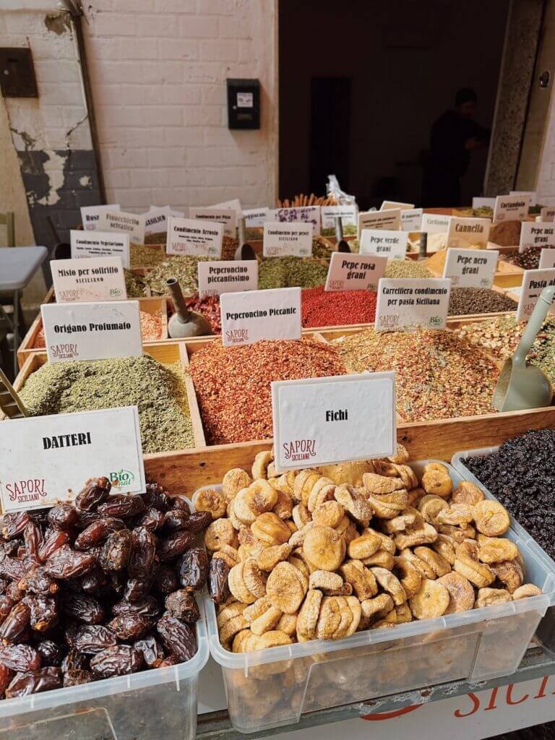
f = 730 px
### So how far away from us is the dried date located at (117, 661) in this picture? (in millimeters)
The dried date located at (117, 661) sits about 650 millimeters away.

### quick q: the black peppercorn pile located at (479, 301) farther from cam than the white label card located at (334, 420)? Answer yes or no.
yes

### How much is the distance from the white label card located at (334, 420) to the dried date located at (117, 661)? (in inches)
Around 12.5 inches.

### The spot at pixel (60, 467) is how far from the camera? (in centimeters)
Approximately 75.3 centimeters.

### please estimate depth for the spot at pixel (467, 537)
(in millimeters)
Close to 785 millimeters.

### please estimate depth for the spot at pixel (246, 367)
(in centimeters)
Maybe 104.4 centimeters.

